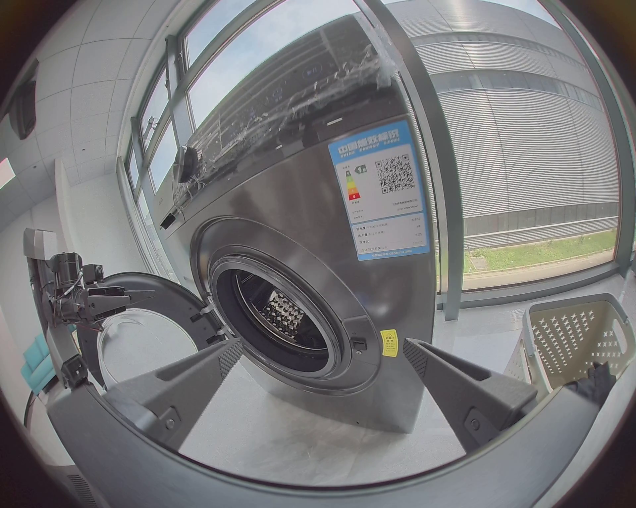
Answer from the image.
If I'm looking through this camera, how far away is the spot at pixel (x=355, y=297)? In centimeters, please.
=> 19 centimeters.
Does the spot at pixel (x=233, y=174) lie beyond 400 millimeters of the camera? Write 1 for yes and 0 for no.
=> 0
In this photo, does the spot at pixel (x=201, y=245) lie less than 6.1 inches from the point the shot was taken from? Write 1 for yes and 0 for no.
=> 0
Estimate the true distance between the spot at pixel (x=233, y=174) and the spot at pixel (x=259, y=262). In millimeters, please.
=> 125 millimeters.
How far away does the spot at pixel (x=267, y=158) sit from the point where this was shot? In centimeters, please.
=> 16 centimeters.
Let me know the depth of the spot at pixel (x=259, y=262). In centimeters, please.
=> 24 centimeters.
